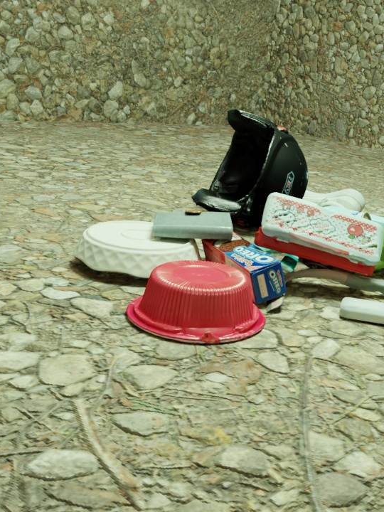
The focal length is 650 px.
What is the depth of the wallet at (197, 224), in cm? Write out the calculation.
Edges: (153, 224), (232, 226)
Real size ≈ 13.5 cm
Size in the image = √((232 - 153)² + (226 - 224)²) = 79 px
Depth = focal length × real size / size in the image = 650 × 13.5 / 79 = 111.1 cm
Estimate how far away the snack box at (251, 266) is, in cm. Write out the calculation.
Edges: (205, 239), (280, 305)
Real size ≈ 16.0 cm
Size in the image = √((280 - 205)² + (305 - 239)²) = 100 px
Depth = focal length × real size / size in the image = 650 × 16.0 / 100 = 104.0 cm
